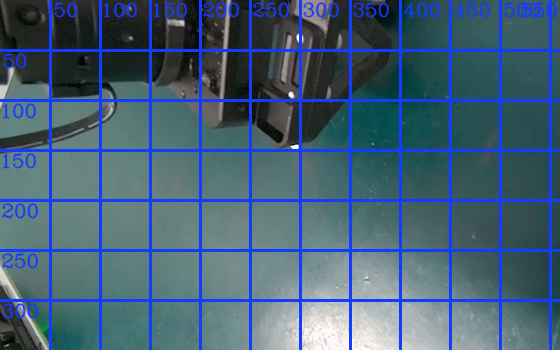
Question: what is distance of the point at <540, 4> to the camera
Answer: 16.3 cm

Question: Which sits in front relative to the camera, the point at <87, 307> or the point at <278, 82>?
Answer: The point at <278, 82>

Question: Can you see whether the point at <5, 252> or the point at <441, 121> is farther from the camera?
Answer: The point at <5, 252>

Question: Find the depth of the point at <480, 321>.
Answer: 15.6 cm

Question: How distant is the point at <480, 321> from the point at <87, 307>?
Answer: 33.3 cm

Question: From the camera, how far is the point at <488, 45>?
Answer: 17.5 cm

